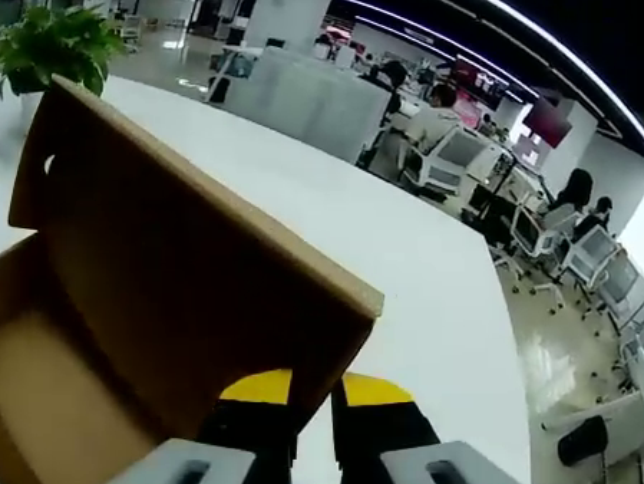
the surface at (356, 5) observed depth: 437 centimeters
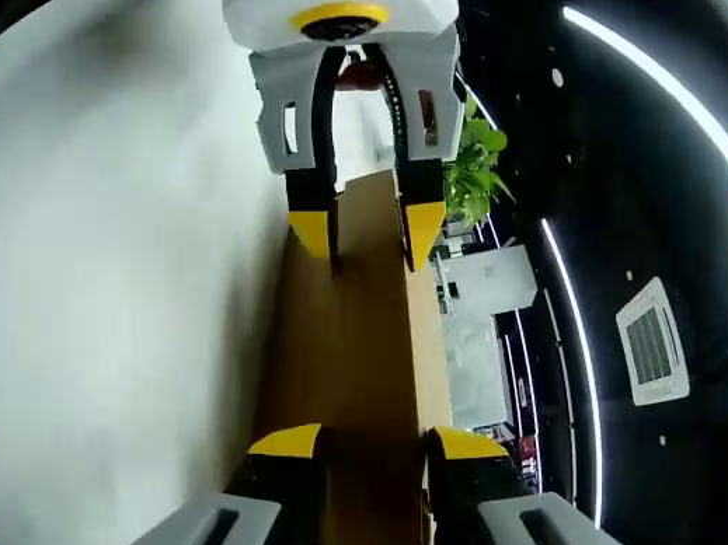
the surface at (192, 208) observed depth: 15 centimeters
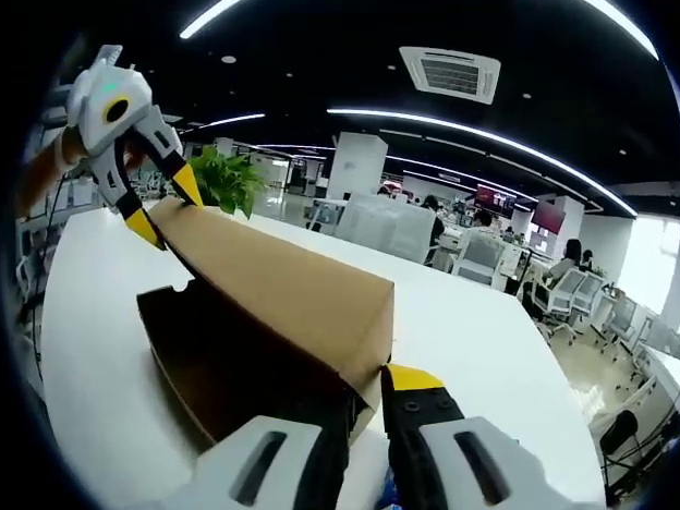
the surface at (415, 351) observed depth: 38 centimeters
